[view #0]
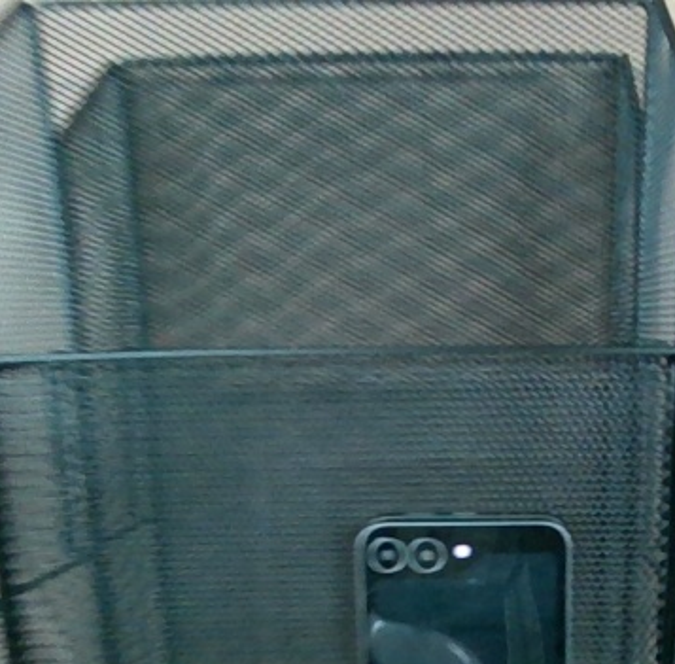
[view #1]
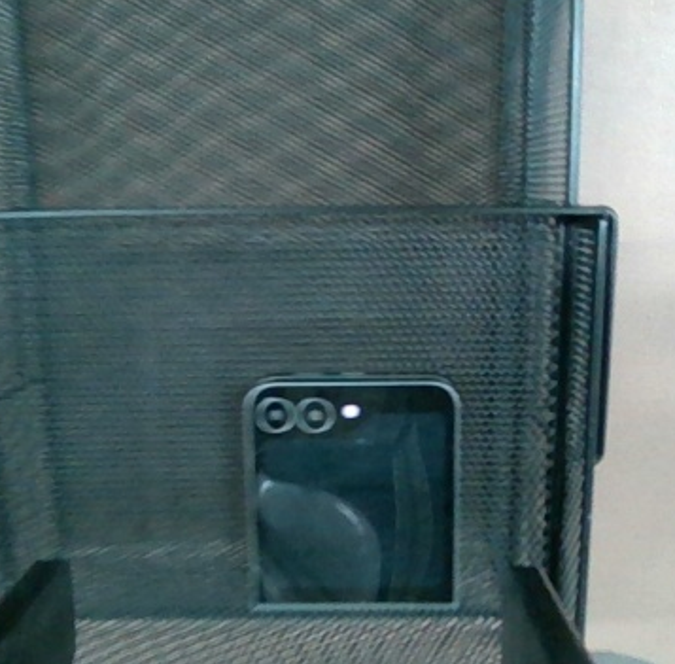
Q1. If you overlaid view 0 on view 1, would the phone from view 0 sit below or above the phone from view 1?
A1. below

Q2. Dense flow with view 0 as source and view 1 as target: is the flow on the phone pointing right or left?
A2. left

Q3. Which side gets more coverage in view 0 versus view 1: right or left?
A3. left

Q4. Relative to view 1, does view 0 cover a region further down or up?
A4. up

